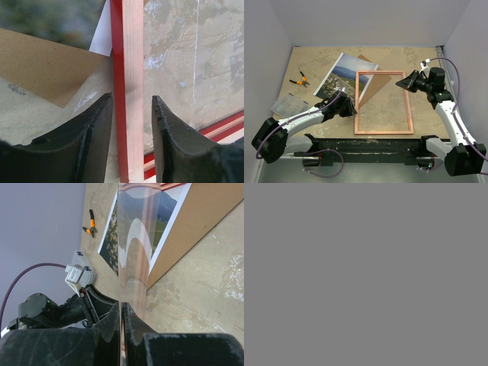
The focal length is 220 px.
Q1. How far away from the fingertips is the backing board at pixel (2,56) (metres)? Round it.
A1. 0.09

